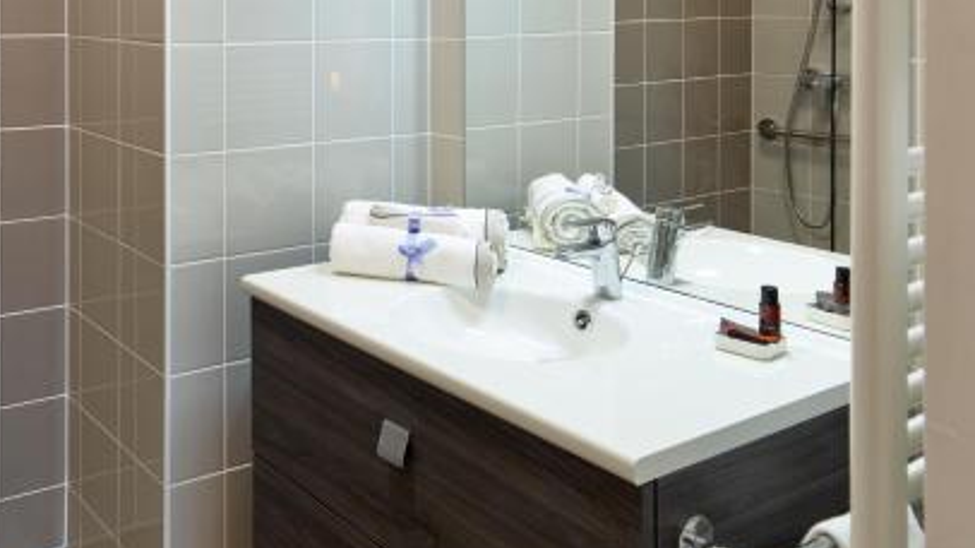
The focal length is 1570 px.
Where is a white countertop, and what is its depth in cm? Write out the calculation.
Pixel: (608, 366)
Endpoints: (243, 284), (844, 404)
Size in pixels = sqrt((844 - 243)**2 + (404 - 284)**2) = 613 px
Actual size ~ 85.3 cm
Distance = focal length * actual size / size in pixels = 1570 * 85.3 / 613 = 218.5 cm
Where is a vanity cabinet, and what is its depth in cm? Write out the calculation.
Pixel: (493, 493)
Endpoints: (258, 465), (844, 508)
Size in pixels = sqrt((844 - 258)**2 + (508 - 465)**2) = 588 px
Actual size ~ 81.0 cm
Distance = focal length * actual size / size in pixels = 1570 * 81.0 / 588 = 216.3 cm
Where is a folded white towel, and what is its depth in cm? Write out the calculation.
Pixel: (435, 222)
Endpoints: (344, 207), (507, 234)
Size in pixels = sqrt((507 - 344)**2 + (234 - 207)**2) = 165 px
Actual size ~ 27.9 cm
Distance = focal length * actual size / size in pixels = 1570 * 27.9 / 165 = 265.5 cm
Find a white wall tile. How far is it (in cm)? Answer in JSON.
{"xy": [195, 534], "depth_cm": 278.2}
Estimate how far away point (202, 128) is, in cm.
269.3
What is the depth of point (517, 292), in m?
2.59
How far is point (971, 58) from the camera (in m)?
1.36
